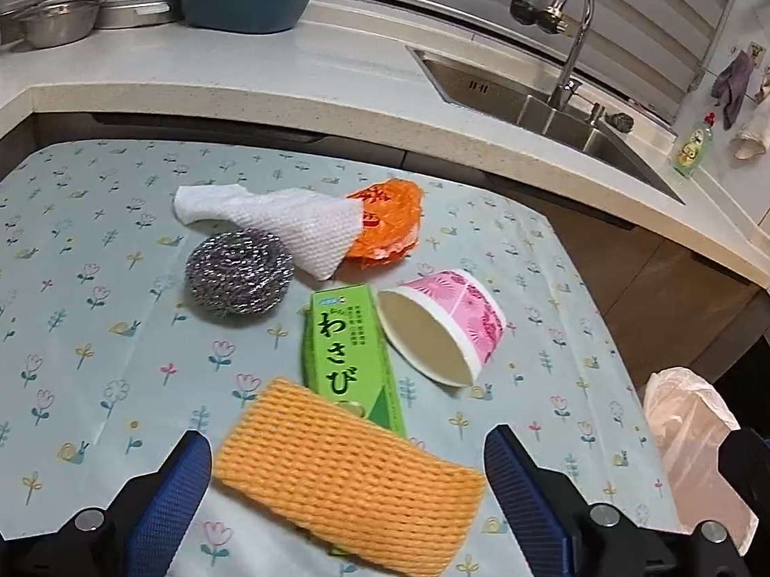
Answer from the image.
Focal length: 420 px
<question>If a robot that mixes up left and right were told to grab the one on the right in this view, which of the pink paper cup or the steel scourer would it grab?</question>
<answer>The steel scourer</answer>
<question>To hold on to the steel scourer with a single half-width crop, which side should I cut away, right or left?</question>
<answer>Right</answer>
